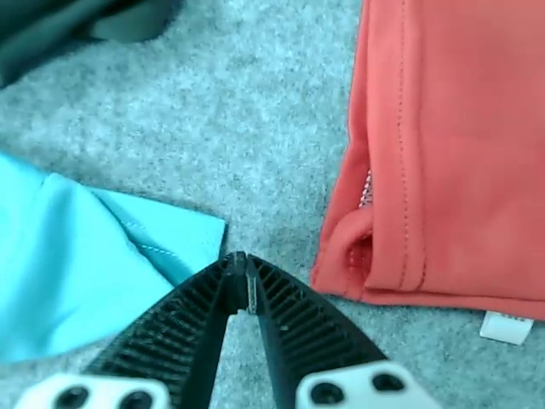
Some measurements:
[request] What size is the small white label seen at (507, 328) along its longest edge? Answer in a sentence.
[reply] The length of the small white label seen at (507, 328) is about 16mm.
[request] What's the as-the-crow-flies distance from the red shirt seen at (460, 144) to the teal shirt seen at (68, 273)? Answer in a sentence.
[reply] The teal shirt seen at (68, 273) lies at a distance from the red shirt seen at (460, 144) of about 140mm.
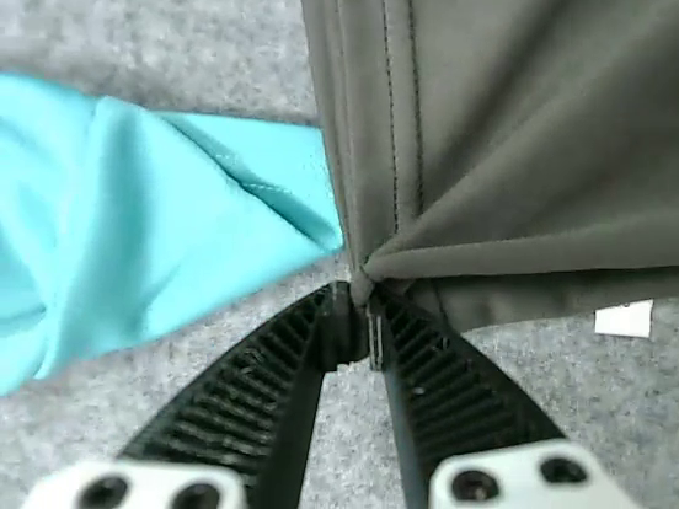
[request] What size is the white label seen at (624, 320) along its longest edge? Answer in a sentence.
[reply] The length of the white label seen at (624, 320) is about 14mm.
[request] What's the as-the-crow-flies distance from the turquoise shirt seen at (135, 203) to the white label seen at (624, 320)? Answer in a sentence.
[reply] The white label seen at (624, 320) lies at a distance from the turquoise shirt seen at (135, 203) of about 126mm.
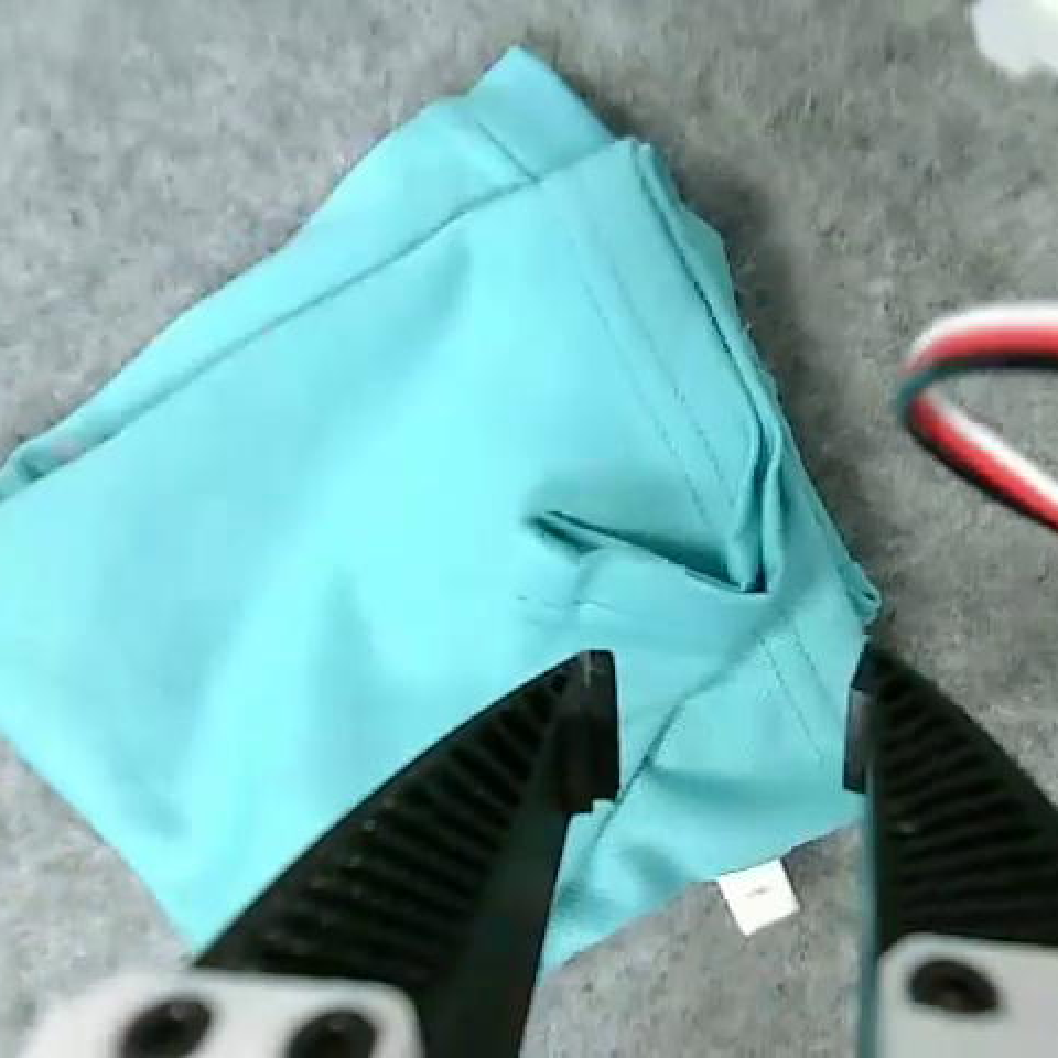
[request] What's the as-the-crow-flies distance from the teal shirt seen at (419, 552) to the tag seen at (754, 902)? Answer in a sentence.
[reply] The tag seen at (754, 902) lies at a distance from the teal shirt seen at (419, 552) of about 105mm.
